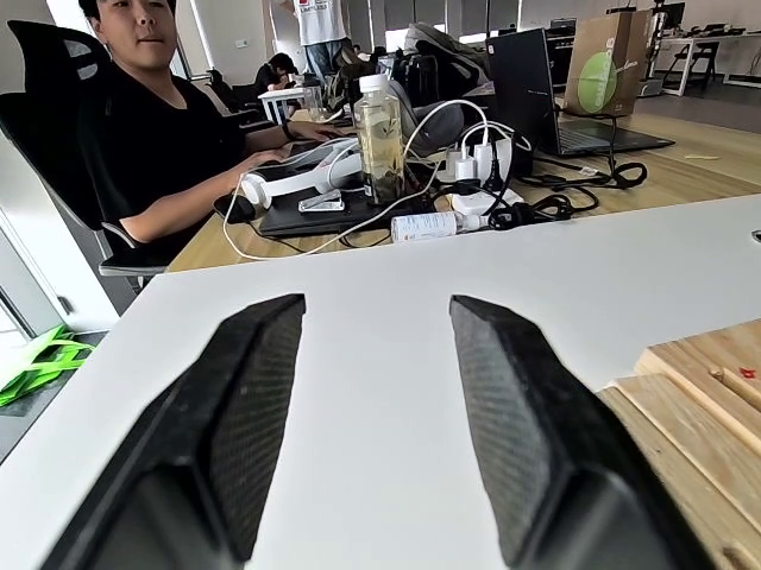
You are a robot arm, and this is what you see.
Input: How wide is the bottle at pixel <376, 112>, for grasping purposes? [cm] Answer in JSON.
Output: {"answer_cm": 6.0}
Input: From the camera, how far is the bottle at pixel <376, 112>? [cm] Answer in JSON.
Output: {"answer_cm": 51.3}
